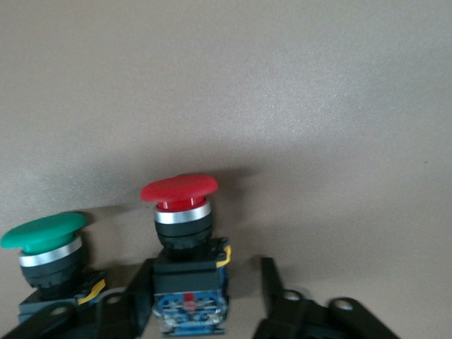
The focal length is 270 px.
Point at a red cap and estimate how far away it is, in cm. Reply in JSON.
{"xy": [178, 189], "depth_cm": 13.4}
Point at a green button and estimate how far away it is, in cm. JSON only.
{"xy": [44, 247], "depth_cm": 14.1}
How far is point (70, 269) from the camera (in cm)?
14.8
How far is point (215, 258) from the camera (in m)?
0.14
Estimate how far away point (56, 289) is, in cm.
14.6
